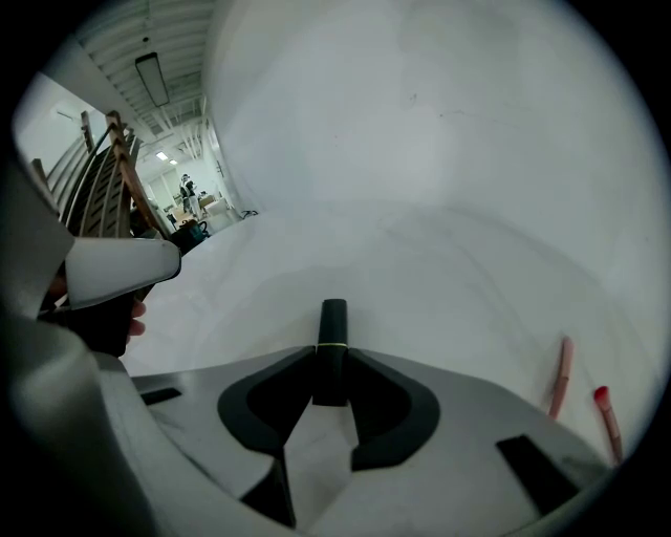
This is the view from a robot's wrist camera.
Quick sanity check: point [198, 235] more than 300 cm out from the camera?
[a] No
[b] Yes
a

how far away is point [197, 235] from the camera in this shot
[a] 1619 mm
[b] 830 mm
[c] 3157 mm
a

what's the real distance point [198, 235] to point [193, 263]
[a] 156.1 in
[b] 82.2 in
b

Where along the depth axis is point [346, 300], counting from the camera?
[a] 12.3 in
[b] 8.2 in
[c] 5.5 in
c

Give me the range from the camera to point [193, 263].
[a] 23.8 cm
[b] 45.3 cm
a

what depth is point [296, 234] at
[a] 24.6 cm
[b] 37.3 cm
a

